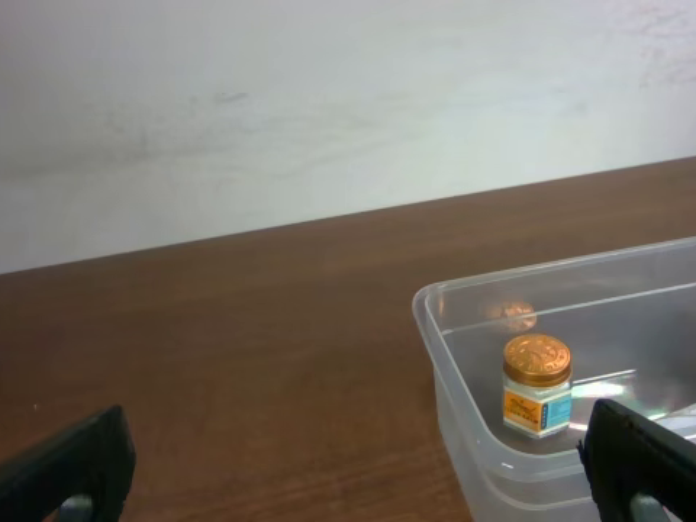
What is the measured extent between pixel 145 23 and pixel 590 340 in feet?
1.727

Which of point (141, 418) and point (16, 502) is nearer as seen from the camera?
point (16, 502)

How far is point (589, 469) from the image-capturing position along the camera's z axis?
9.2 cm

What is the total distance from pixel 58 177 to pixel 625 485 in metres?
0.638

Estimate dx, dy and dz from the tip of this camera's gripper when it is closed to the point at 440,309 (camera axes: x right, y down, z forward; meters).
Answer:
(0.053, -0.005, 0.183)

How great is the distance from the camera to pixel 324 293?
0.474 metres

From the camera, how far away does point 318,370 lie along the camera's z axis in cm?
37.5

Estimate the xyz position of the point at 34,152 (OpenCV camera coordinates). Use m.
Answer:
(-0.361, -0.124, 0.549)

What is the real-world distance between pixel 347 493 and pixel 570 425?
148mm

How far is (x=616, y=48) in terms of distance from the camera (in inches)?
23.23

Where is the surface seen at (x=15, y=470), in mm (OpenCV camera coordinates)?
(-48, 30, 68)

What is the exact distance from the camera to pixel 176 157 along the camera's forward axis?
22.62 inches

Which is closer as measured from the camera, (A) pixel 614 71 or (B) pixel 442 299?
(B) pixel 442 299

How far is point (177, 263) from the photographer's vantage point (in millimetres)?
573

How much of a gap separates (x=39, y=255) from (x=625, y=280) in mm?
648

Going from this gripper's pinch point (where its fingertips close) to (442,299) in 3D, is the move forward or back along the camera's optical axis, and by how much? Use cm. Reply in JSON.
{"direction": "forward", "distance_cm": 18.2}

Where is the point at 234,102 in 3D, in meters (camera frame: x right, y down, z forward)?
(-0.133, -0.186, 0.556)

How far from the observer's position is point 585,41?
1.905ft

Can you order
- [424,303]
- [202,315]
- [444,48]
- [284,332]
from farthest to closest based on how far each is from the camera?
[444,48], [202,315], [284,332], [424,303]

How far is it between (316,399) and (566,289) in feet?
0.622

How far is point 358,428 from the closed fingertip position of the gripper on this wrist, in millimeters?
239

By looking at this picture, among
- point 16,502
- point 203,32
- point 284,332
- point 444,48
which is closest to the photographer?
point 16,502

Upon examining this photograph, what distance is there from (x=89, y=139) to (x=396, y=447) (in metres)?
0.489

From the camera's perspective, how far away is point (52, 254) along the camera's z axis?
60.6 cm

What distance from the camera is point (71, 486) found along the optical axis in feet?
0.252

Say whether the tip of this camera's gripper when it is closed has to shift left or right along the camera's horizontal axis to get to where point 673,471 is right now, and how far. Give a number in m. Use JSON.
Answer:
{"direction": "right", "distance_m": 0.046}

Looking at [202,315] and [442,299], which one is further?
[202,315]
